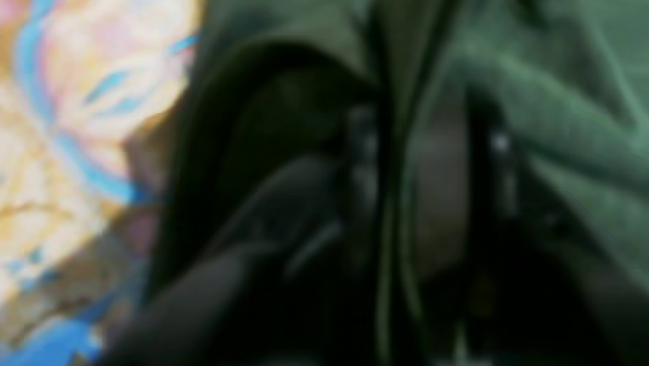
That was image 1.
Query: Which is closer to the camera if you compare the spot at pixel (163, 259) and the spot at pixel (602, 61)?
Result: The spot at pixel (163, 259) is in front.
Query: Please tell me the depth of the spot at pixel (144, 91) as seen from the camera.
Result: About 19.5 centimetres.
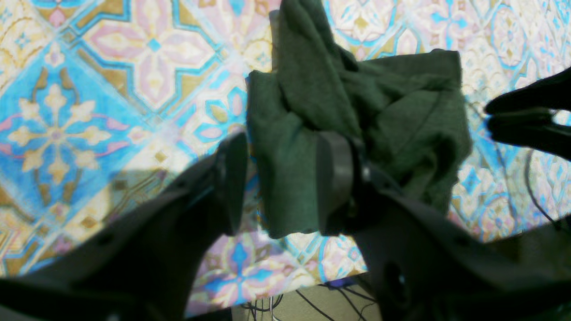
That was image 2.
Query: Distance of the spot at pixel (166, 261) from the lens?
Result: That's 7.0 centimetres.
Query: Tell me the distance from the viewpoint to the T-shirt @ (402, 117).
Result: The depth is 21.3 centimetres.
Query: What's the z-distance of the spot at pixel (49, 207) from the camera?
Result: That's 16.6 centimetres.
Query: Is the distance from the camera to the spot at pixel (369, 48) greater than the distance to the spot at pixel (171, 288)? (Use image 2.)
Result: Yes
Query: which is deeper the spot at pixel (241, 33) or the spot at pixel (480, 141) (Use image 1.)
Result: The farther one is the spot at pixel (241, 33).
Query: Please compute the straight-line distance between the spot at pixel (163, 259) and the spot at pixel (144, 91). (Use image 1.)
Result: My estimate is 4.8 centimetres.
